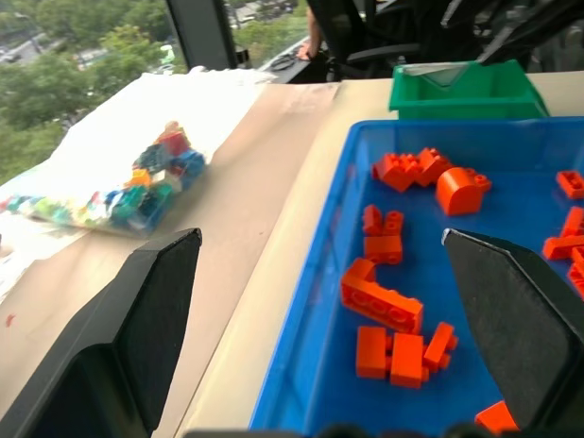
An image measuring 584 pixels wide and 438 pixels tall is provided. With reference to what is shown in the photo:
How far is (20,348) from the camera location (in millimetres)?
298

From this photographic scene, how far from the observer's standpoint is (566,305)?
61 millimetres

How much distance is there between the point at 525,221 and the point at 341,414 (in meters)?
0.22

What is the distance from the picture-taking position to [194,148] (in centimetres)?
45.9

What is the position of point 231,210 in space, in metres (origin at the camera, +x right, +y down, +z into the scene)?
(-0.065, -0.009, 0.397)

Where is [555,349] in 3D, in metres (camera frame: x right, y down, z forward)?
(0.043, 0.022, 0.060)

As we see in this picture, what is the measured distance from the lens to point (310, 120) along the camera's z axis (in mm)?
526

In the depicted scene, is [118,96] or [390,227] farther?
[118,96]

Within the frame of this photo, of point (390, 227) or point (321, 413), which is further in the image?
point (390, 227)

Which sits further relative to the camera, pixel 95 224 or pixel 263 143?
pixel 263 143

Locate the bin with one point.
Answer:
(302,374)

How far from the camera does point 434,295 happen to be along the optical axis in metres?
0.27

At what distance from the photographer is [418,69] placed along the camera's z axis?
0.45 m

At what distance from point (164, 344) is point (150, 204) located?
31.9 centimetres

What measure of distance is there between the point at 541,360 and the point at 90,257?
0.40 m

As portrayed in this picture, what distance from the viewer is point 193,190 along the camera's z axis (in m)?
0.44

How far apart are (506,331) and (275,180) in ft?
1.18

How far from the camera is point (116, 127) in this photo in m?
0.47
